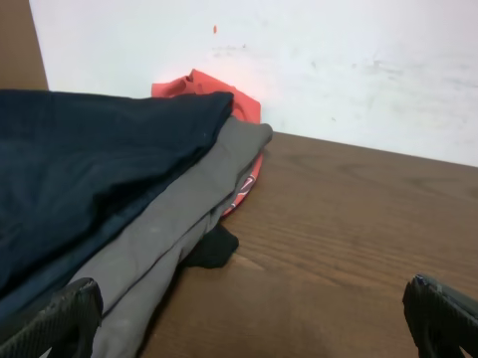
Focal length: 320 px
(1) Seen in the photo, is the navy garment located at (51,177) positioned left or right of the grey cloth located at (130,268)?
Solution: left
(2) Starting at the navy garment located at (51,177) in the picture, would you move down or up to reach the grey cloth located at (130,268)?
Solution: down
